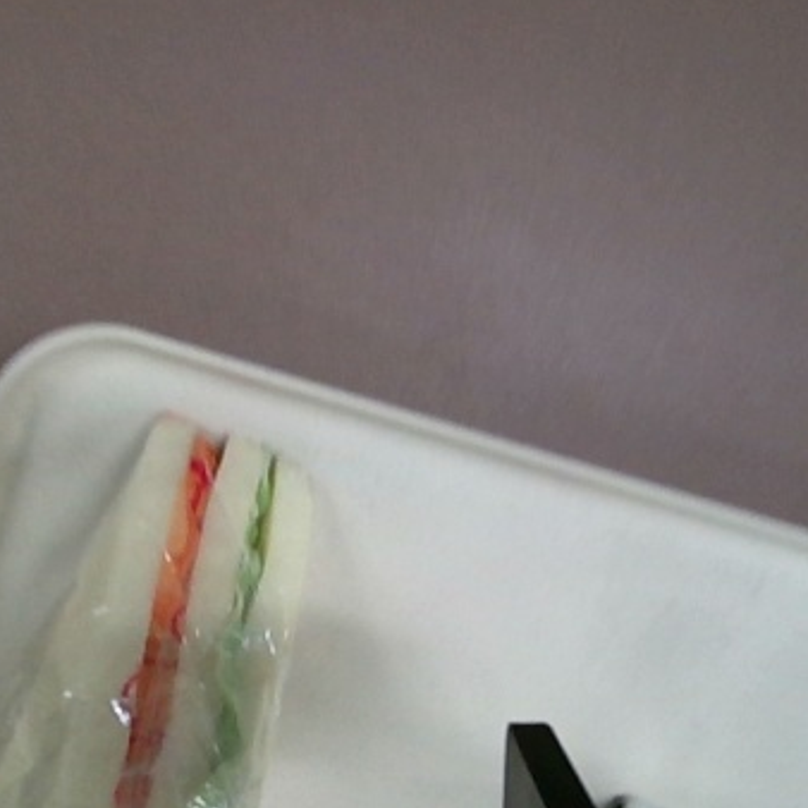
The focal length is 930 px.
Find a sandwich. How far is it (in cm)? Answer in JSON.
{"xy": [168, 730], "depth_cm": 23.3}
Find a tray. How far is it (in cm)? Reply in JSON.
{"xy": [644, 598], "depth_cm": 28.0}
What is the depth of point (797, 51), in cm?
27.3
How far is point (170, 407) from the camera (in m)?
0.262
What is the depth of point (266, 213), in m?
0.263
